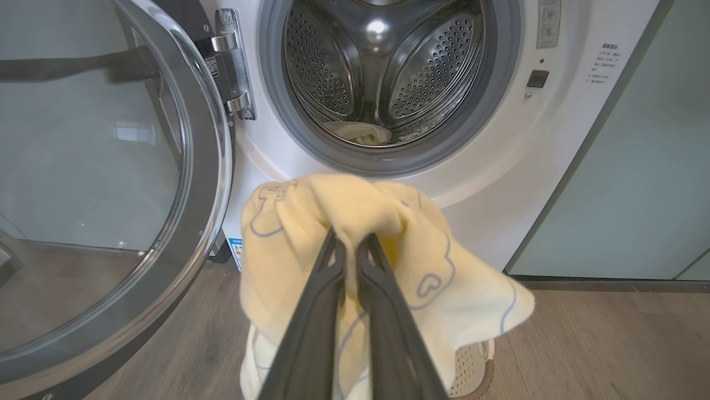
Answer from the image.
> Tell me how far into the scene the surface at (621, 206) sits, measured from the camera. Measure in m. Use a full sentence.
The surface at (621, 206) is at a depth of 0.459 m.
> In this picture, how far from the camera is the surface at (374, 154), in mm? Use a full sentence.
From the lens, the surface at (374, 154) is about 468 mm away.
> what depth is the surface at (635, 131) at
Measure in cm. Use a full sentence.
The camera is separated from the surface at (635, 131) by 37.0 cm.
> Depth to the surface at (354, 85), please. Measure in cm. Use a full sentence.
The camera sees the surface at (354, 85) at a depth of 42.9 cm.
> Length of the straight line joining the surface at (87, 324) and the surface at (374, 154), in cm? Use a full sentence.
A straight line from the surface at (87, 324) to the surface at (374, 154) would be 40.4 cm long.
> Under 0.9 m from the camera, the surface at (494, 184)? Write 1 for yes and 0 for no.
1
